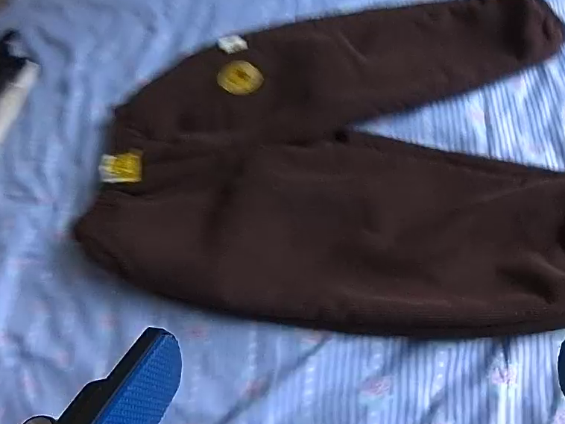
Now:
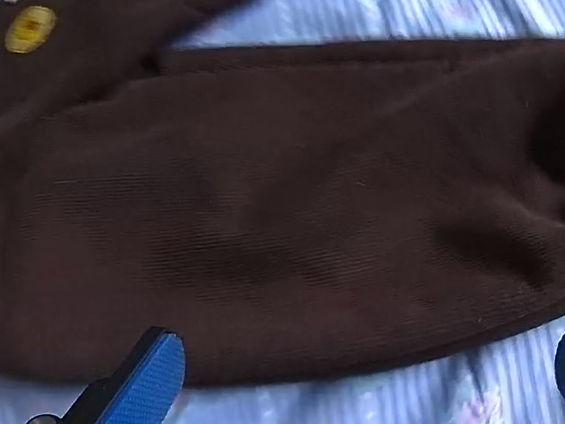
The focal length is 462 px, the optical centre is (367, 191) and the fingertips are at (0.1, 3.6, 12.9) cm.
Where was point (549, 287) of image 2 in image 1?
[555, 307]
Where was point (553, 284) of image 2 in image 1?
[558, 306]
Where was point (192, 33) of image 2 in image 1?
[367, 122]
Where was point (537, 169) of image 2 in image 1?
[559, 246]
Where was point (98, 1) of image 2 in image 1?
[305, 80]
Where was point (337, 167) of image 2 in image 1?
[452, 223]
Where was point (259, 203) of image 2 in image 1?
[403, 233]
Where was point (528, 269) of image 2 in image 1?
[546, 294]
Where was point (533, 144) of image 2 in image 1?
[560, 233]
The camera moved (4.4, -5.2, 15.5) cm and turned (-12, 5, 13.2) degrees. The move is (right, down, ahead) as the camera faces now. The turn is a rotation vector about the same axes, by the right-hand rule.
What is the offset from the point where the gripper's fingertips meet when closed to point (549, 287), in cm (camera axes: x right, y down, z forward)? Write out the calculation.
Same point in image 1: (555, 307)
Lens distortion: noticeable, but triangulation still works here
Corrected for the turn = (555, 307) rotated by (12, -5, -13.2) degrees = (516, 168)
Shift in y = 168 - 287 = -119 px
Pixels from centre = 168 - 191 = -23 px
Depth = (focal length · move down - pixels from centre · move ahead) / shift = (462 · (-5.2) - (-23) · 15.5) / (-119) = (-2402.4 - (-356.5)) / (-119) = -2045.9 / (-119) = 17.2 cm
Right of the camera ≈ 7.3 cm
Down from the camera ≈ 3.8 cm
From the fingertips = (right, down, depth) - fingertips = (7.3, 3.8, 17.2) - (0.1, 3.6, 12.9) = (7.2, 0.2, 4.3) cm
Between the fingers? no
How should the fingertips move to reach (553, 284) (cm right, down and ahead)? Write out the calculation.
Same point in image 1: (558, 306)
Lens distortion: noticeable, but triangulation still works here
Corrected for the turn = (558, 306) rotated by (12, -5, -13.2) degrees = (518, 166)
Shift in y = 166 - 284 = -118 px
Pixels from centre = 166 - 191 = -25 px
Depth = (focal length · move down - pixels from centre · move ahead) / shift = (462 · (-5.2) - (-25) · 15.5) / (-118) = (-2402.4 - (-387.5)) / (-118) = -2014.9 / (-118) = 17.1 cm
Right of the camera ≈ 7.4 cm
Down from the camera ≈ 3.7 cm
From the fingertips = (right, down, depth) - fingertips = (7.4, 3.7, 17.1) - (0.1, 3.6, 12.9) = (7.3, 0.1, 4.2) cm
Between the fingers? no
